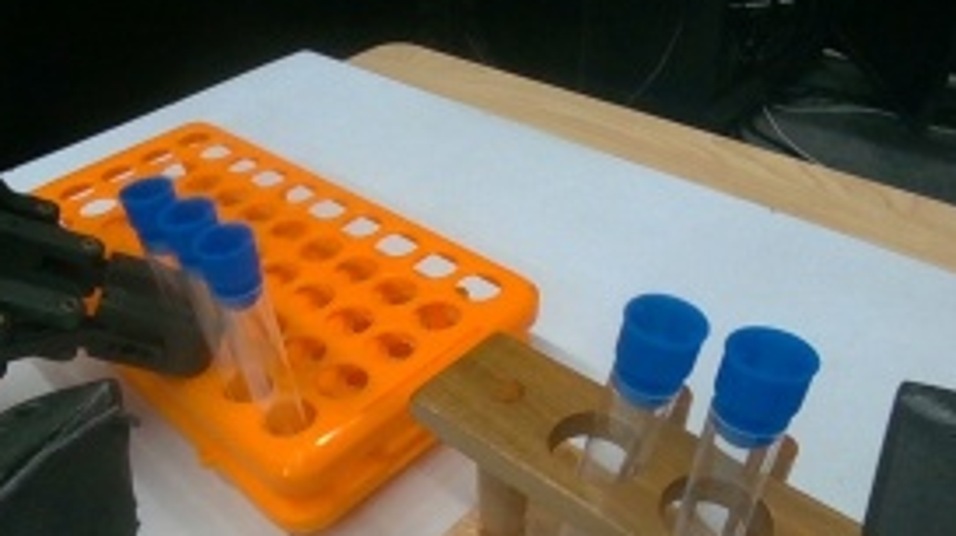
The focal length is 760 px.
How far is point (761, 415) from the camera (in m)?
0.138
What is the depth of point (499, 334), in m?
0.206
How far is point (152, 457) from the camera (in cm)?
30.0
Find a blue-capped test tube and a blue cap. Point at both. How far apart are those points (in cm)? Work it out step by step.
Blue-capped test tube: at (768, 369), depth: about 13.5 cm
Blue cap: at (663, 324), depth: about 14.6 cm
Difference across the image: about 1.7 cm
Depth difference = 14.6 - 13.5 = 1.1 cm
Distance = sqrt(difference across the image^2 + depth difference^2) = sqrt(1.7^2 + 1.1^2) = 2.0 cm
